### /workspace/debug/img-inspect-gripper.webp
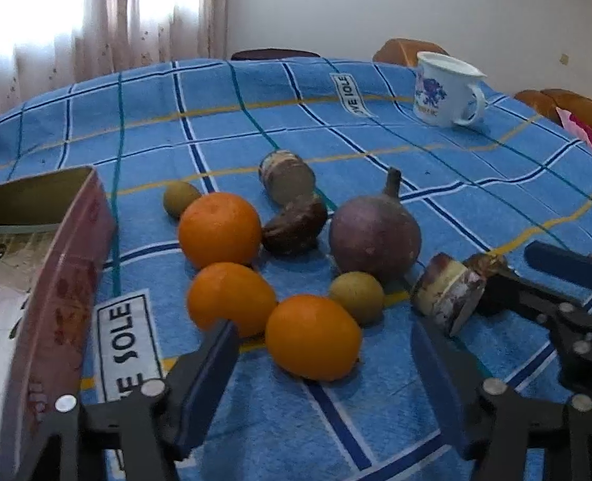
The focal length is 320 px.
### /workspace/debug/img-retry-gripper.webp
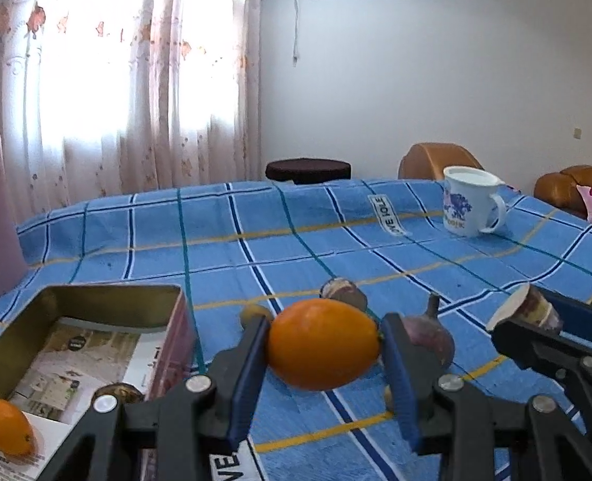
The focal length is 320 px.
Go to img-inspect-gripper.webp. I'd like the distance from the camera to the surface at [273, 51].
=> 1.971m
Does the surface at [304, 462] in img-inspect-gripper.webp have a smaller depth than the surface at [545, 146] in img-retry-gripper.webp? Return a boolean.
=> true
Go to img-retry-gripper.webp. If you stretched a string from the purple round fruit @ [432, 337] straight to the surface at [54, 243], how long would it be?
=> 0.504m
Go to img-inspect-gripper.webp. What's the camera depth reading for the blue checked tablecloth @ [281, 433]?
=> 0.111m
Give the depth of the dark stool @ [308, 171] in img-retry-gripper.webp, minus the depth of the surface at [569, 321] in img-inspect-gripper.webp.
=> 2.013m
